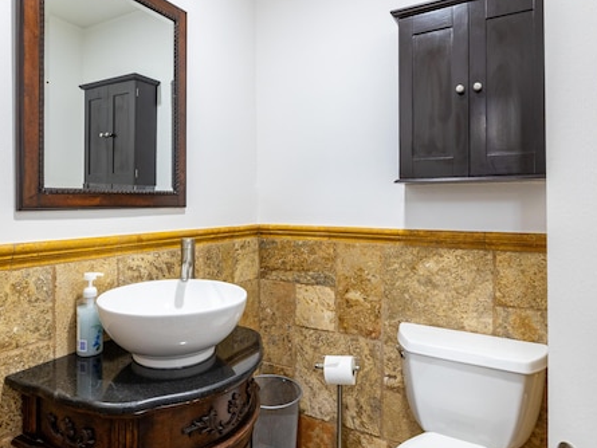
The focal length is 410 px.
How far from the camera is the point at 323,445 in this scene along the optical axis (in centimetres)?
209

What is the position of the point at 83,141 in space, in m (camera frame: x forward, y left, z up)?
(1.33, 0.73, 0.28)

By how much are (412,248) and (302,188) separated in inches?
24.7

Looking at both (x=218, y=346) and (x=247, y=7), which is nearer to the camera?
(x=218, y=346)

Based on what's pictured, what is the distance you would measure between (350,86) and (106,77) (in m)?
1.12

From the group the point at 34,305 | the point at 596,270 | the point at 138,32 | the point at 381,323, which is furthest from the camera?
the point at 381,323

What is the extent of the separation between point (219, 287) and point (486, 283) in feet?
3.50

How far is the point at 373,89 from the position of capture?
193 centimetres

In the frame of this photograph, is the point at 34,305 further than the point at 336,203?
No

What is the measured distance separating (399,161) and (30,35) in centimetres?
145

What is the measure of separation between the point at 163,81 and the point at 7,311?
1015mm

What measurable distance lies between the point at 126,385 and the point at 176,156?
943mm

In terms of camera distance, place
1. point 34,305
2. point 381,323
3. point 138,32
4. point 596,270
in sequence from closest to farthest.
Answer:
1. point 596,270
2. point 34,305
3. point 138,32
4. point 381,323

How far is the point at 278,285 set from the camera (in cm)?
218

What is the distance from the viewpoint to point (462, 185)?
5.77ft

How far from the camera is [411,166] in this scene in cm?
176

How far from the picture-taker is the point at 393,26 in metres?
1.88

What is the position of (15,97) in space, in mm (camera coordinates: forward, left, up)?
(1122, 822, 368)

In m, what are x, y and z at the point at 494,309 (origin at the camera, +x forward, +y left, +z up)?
(1.72, -0.77, -0.33)

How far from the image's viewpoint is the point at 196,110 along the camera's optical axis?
1.82 m

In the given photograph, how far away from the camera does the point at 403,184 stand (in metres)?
1.88

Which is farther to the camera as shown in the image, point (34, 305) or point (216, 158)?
point (216, 158)

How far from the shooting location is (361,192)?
199cm
